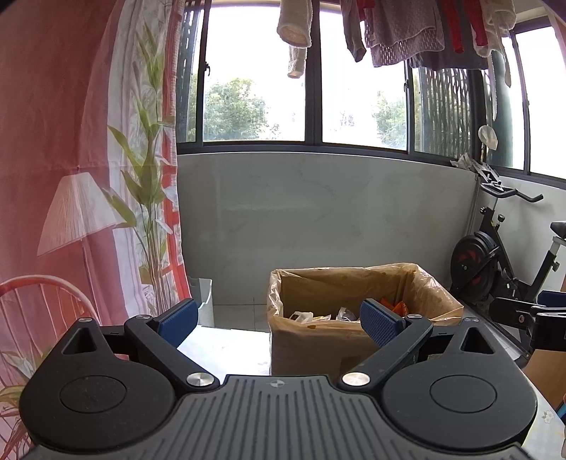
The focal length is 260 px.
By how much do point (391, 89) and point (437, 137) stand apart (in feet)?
1.827

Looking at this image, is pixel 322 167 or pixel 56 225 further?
pixel 322 167

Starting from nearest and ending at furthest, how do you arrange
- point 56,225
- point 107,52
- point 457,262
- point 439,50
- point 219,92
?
point 56,225, point 107,52, point 439,50, point 219,92, point 457,262

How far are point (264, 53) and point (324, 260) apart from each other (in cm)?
143.6

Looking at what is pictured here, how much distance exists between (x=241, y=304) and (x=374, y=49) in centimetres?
181.6

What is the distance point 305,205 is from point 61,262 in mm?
1390

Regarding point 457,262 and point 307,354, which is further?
point 457,262

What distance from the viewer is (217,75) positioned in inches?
56.56

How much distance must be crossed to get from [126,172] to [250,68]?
1.321 m

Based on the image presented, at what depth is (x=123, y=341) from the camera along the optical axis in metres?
0.083

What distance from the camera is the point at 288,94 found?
1528 mm

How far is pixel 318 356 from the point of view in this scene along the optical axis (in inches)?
13.21

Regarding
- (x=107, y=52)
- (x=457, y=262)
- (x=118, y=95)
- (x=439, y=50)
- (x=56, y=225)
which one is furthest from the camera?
(x=457, y=262)

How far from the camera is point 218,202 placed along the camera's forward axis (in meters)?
1.543

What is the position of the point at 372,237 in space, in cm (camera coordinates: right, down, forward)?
(63.2, -1.6, 169.6)

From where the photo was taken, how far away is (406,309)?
45.4 cm

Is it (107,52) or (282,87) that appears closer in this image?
(107,52)

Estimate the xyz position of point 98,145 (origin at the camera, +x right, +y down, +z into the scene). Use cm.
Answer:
(-35.7, -18.7, 41.5)

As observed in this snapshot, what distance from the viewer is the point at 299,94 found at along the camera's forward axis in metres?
1.532

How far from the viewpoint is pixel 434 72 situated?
159.2cm

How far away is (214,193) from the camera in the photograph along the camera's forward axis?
5.008 ft

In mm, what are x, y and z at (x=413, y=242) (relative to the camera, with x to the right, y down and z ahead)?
(981, 21, 1736)

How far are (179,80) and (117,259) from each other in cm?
149.1
